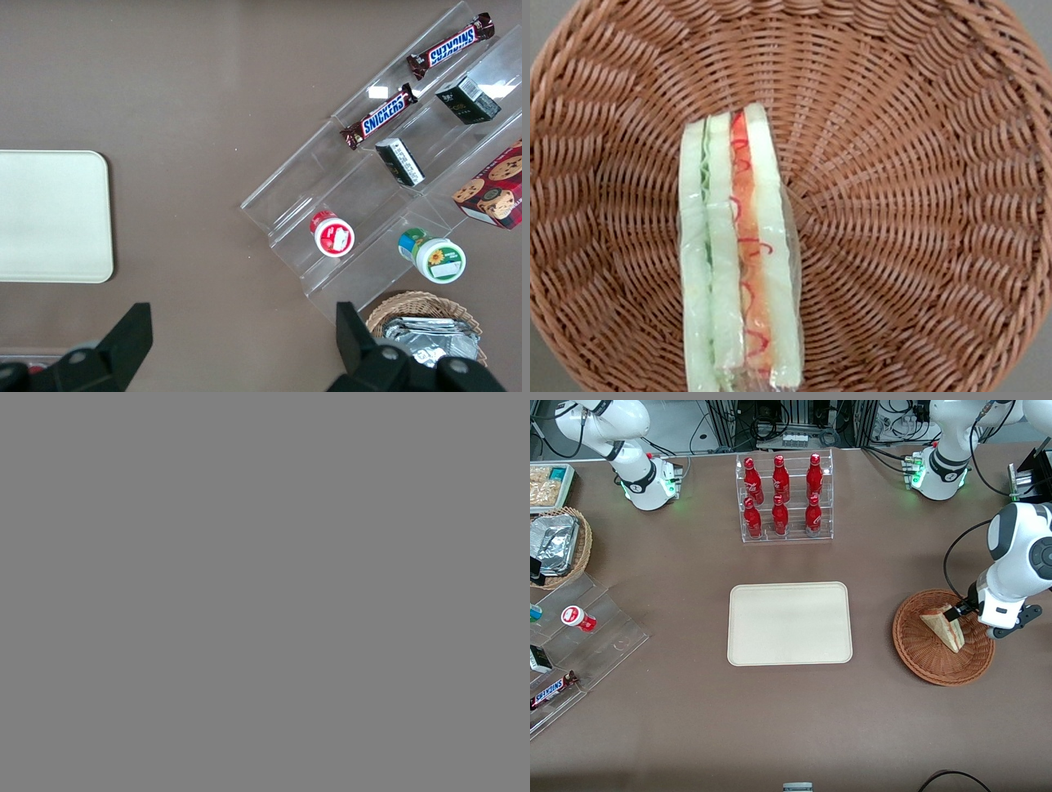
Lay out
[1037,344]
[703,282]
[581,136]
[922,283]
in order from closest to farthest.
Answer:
[703,282] < [581,136] < [922,283] < [1037,344]

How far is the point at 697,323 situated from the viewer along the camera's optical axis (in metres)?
0.218

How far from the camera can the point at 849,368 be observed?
32.4 cm

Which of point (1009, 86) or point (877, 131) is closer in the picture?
point (1009, 86)

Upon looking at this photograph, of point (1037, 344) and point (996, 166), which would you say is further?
point (1037, 344)

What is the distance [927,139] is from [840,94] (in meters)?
0.056

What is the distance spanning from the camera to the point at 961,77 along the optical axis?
0.281 m

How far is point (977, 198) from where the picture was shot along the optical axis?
30.6 cm

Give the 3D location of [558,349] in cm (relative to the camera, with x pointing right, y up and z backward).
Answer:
(-13.3, -8.8, -28.0)

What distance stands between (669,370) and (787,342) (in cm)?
13.2

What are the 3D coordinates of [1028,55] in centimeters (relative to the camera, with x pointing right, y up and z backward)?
(10.8, 6.4, -25.5)

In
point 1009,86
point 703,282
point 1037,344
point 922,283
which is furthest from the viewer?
point 1037,344

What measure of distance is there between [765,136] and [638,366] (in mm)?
160

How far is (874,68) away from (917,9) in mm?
39

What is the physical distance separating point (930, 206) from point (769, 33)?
134mm

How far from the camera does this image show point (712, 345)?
213 mm

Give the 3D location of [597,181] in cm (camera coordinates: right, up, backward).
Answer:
(-11.6, 0.9, -30.4)

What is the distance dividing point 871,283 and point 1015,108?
122 millimetres

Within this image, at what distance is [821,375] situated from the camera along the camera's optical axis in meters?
0.325

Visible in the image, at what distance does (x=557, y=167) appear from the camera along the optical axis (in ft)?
0.916

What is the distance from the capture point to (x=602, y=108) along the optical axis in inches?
11.42

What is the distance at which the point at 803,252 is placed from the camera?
0.313 meters
